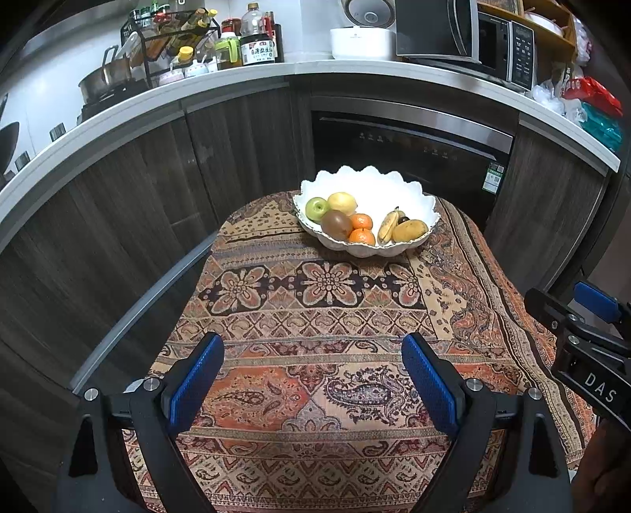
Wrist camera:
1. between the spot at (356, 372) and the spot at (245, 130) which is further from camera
spot at (245, 130)
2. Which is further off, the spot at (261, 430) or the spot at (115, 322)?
spot at (115, 322)
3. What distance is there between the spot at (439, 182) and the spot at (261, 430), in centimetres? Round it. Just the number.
69
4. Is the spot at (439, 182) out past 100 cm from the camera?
no
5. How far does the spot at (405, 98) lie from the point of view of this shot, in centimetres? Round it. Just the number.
47
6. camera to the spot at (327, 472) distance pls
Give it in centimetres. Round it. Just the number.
18
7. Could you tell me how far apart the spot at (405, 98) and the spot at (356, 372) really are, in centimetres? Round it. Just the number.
62
